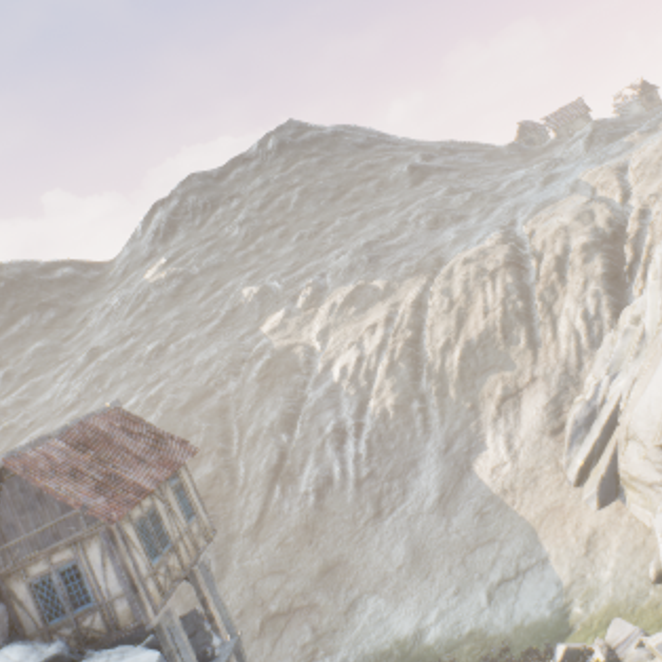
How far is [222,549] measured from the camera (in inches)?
1817

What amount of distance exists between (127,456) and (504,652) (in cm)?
1673

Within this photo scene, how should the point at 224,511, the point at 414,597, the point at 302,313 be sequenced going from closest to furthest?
1. the point at 414,597
2. the point at 224,511
3. the point at 302,313

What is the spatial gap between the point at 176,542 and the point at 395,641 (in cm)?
1466

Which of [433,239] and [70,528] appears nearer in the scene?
[70,528]

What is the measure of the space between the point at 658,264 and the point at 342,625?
959 inches

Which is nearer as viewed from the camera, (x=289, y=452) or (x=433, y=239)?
(x=289, y=452)

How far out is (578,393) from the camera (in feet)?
132

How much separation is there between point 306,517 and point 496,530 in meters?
13.3

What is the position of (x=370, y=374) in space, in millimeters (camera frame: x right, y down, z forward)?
(3067, 2991, 54394)

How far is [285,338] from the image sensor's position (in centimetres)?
6892

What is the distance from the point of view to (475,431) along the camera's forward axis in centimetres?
4366

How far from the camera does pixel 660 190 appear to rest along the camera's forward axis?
1905 inches

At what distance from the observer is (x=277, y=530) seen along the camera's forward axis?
149ft

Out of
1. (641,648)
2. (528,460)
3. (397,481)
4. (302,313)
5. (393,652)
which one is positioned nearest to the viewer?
(641,648)

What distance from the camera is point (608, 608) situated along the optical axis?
27.7 m

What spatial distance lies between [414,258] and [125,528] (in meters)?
53.8

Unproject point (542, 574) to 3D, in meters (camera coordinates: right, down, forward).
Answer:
(9.28, 10.31, 31.76)

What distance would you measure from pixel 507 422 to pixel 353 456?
10.8m

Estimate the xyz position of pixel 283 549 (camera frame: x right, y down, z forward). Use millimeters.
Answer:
(-2876, 12750, 43678)

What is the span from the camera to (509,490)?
38.2 m

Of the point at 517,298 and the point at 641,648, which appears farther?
the point at 517,298

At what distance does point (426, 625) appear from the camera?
33.5 m
